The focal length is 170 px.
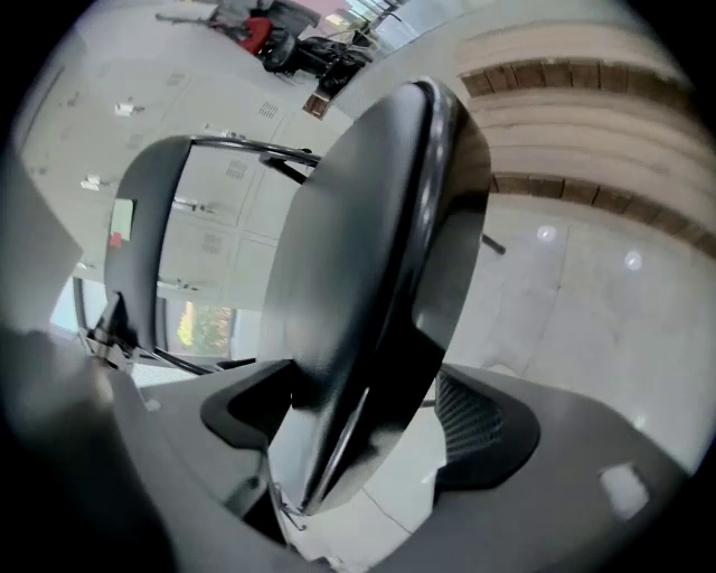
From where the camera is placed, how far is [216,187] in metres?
0.45

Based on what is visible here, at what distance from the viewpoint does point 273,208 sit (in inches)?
23.69

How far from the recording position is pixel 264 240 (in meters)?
0.61

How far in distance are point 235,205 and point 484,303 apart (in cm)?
89.5

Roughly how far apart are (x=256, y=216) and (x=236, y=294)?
325 mm

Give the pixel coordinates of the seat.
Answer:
(359, 259)

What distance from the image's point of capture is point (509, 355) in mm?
334

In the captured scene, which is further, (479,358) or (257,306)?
(257,306)

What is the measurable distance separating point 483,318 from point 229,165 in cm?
98.3

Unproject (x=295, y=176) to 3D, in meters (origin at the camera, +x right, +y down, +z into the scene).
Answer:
(-0.139, -0.218, 0.305)

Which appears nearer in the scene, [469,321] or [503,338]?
[503,338]

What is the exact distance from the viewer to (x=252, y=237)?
58.2cm

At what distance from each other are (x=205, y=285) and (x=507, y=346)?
3.288ft

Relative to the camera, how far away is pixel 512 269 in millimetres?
376

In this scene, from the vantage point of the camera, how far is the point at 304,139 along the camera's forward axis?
0.58m

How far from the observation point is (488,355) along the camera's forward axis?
37.9cm

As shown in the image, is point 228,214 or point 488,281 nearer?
point 488,281

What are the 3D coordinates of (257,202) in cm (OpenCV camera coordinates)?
(-40.5, -30.5, 55.7)
